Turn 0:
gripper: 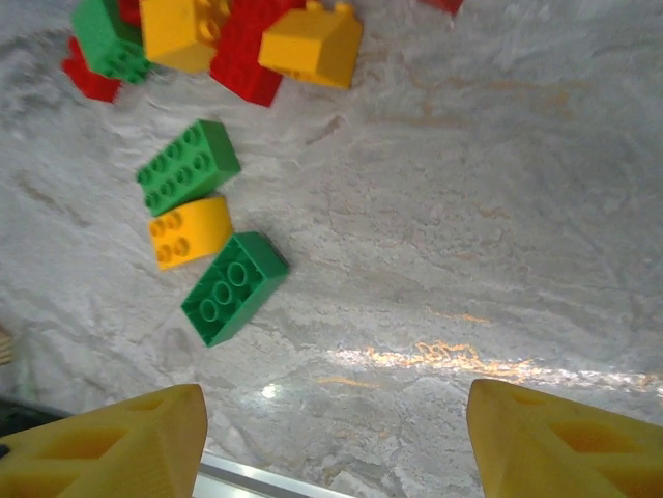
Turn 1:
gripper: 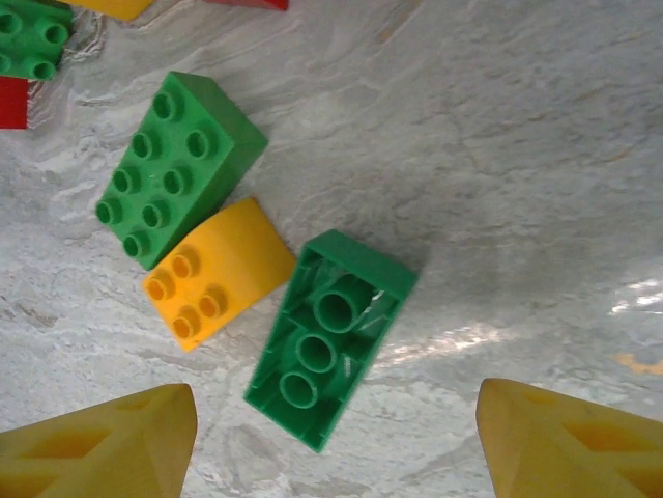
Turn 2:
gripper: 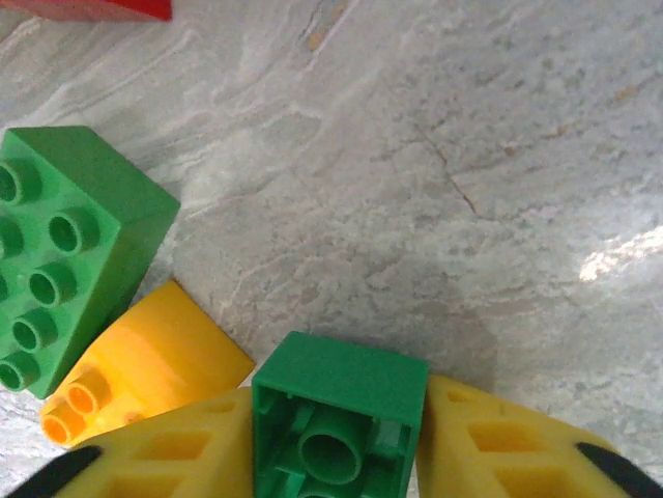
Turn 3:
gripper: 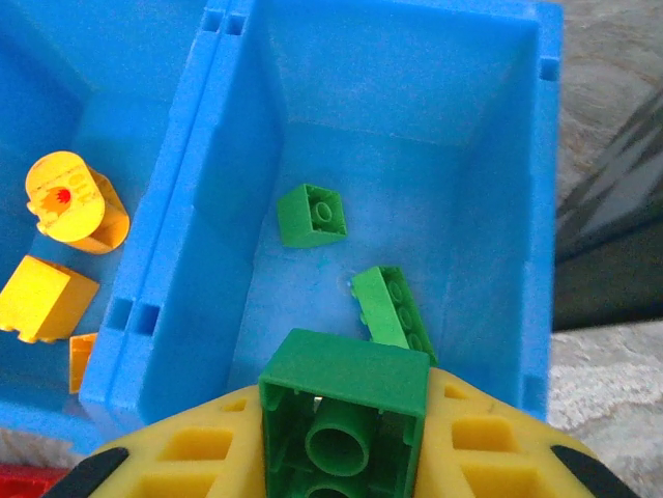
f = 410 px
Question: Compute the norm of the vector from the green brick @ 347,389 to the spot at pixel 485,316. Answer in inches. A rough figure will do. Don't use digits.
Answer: Five inches

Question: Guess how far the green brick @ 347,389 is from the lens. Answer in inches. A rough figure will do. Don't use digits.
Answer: Three inches

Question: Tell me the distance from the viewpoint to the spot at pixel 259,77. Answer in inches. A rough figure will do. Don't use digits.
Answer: Eight inches

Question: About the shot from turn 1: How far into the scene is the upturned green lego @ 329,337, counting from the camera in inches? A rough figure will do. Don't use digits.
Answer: Five inches

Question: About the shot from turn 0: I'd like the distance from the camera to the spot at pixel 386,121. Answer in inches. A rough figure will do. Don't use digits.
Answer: Seven inches

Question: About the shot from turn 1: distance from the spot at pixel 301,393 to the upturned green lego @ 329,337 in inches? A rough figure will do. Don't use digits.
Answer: One inch

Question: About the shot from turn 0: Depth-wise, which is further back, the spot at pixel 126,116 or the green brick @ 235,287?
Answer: The spot at pixel 126,116

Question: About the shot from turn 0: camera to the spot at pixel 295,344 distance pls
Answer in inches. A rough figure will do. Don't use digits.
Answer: Nine inches

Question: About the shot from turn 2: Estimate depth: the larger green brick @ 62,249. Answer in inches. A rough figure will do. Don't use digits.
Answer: Three inches

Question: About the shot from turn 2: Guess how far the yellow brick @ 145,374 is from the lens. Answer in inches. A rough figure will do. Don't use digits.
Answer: Four inches

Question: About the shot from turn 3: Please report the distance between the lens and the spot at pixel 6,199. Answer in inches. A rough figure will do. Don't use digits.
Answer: Ten inches

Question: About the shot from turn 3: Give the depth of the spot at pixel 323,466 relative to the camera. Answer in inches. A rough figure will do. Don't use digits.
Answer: Three inches

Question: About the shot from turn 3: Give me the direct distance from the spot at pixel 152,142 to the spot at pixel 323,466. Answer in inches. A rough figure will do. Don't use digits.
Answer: Eleven inches

